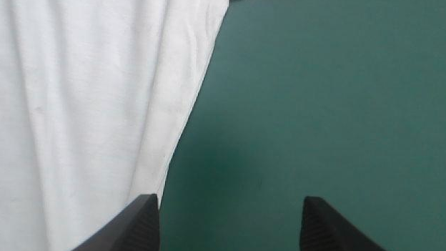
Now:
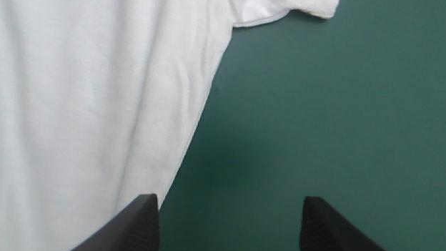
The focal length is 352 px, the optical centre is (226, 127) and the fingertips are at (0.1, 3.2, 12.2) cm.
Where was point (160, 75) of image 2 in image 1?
[172, 36]
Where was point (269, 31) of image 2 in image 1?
[258, 1]
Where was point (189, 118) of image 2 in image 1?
[196, 71]
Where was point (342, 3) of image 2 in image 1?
out of view
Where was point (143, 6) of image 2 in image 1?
out of view
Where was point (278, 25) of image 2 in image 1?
out of view
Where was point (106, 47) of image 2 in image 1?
[128, 17]
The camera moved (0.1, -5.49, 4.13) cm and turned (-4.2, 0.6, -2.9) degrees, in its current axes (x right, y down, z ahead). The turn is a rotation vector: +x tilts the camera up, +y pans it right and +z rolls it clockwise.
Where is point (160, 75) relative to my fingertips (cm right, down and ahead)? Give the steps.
Match in image 1: (172, 36)
Lens distortion: small
Without the rotation = (172, 36) rotated by (4.2, -0.6, 2.9) degrees = (172, 5)
Disparity in y = 5 - 75 = -70 px
Pixels from centre = 5 - 127 = -122 px
Depth = (focal length * move down - pixels from centre * move ahead) / disparity = (352 * (-5.49) - (-122) * 4.13) / (-70) = (-1932.48 - (-503.86)) / (-70) = -1428.62 / (-70) = 20.4 cm
Right of the camera = (x - centre x) * depth / focal length = (160 - 226) * 20.4 / 352 = -3.8 cm
Down from the camera = (y - centre y) * depth / focal length = (75 - 127) * 20.4 / 352 = -3.0 cm
Offset = (right, down, depth) - fingertips = (-3.8, -3.0, 20.4) - (0.1, 3.2, 12.2) = (-3.9, -6.2, 8.2) cm
Between the fingers? no
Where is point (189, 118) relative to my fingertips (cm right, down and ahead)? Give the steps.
Match in image 1: (196, 71)
Lens distortion: small
Without the rotation = (196, 71) rotated by (4.2, -0.6, 2.9) degrees = (195, 43)
Disparity in y = 43 - 118 = -75 px
Pixels from centre = 43 - 127 = -84 px
Depth = (focal length * move down - pixels from centre * move ahead) / disparity = (352 * (-5.49) - (-84) * 4.13) / (-75) = (-1932.48 - (-346.92)) / (-75) = -1585.56 / (-75) = 21.1 cm
Right of the camera = (x - centre x) * depth / focal length = (189 - 226) * 21.1 / 352 = -2.2 cm
Down from the camera = (y - centre y) * depth / focal length = (118 - 127) * 21.1 / 352 = -0.5 cm
Offset = (right, down, depth) - fingertips = (-2.2, -0.5, 21.1) - (0.1, 3.2, 12.2) = (-2.3, -3.7, 8.9) cm
Between the fingers? no
